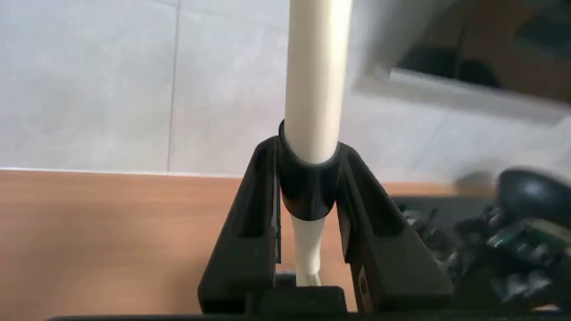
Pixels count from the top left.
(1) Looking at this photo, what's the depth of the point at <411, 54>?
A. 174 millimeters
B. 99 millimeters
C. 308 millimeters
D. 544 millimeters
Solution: D.
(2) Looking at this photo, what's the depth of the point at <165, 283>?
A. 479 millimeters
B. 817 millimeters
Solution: A.
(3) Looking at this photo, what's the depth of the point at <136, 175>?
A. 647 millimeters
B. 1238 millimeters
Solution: A.
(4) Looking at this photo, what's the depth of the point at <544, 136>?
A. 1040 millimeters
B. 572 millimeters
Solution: A.
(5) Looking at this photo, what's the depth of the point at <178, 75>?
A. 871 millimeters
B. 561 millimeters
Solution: B.
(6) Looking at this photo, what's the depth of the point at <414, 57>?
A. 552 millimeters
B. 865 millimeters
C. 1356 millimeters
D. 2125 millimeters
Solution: A.
